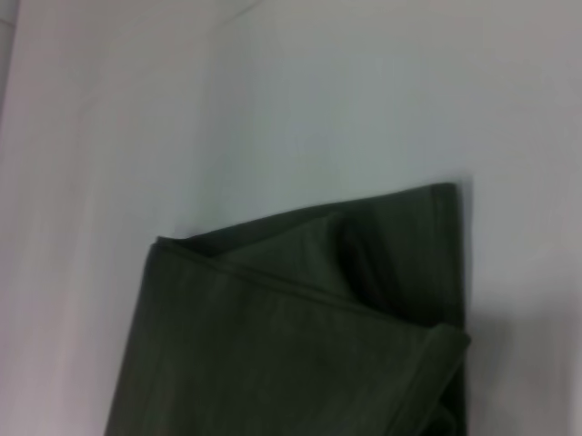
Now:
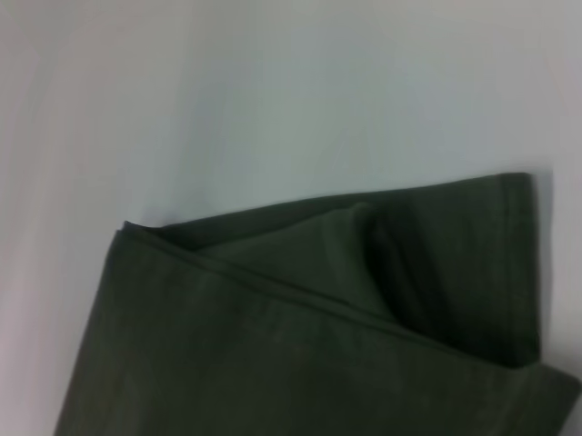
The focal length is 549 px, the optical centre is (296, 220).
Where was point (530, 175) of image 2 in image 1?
[455, 184]
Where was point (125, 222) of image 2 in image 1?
[158, 237]
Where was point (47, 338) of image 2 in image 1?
[102, 335]
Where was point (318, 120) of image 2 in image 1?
[303, 143]
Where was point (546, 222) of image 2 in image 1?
[468, 219]
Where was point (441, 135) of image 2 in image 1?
[394, 153]
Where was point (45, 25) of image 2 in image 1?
[78, 65]
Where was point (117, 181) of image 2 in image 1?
[149, 200]
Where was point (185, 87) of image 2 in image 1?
[198, 118]
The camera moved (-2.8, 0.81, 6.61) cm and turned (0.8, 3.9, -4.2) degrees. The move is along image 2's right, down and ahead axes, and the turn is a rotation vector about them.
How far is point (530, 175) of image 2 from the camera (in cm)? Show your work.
Match in image 1: (455, 184)
Lens distortion: small
Without the rotation = (455, 184) rotated by (-0.8, -3.9, 4.2) degrees = (417, 202)
Parallax in x = 417 − 530 = -113 px
Pixels from centre = 417 − 296 = 121 px
Depth = (focal length × move right − pixels from centre × move ahead) / parallax = (549 × (-2.8) − 121 × 6.61) / (-113) = (-1537.2 − 799.81) / (-113) = -2337.01 / (-113) = 20.7 cm
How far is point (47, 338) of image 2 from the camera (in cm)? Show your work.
Match in image 1: (102, 335)
Lens distortion: small
Without the rotation = (102, 335) rotated by (-0.8, -3.9, 4.2) degrees = (50, 330)
Parallax in y = 330 − 338 = -8 px, too small to triangulate
Depth ≈ 40.8 cm
